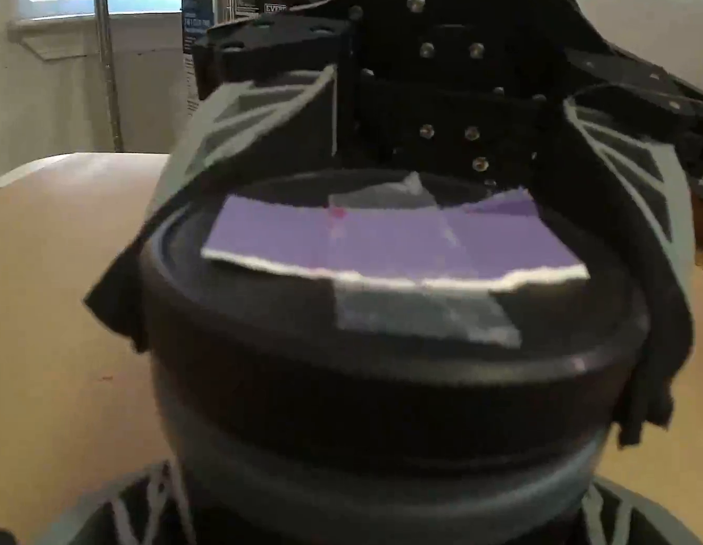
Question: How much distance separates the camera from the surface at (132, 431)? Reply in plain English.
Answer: Its depth is about 14.6 cm.

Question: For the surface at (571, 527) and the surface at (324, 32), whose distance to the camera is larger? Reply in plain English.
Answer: The surface at (324, 32), I'd say.

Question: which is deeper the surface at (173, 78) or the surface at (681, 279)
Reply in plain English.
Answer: I'd go with the surface at (173, 78).

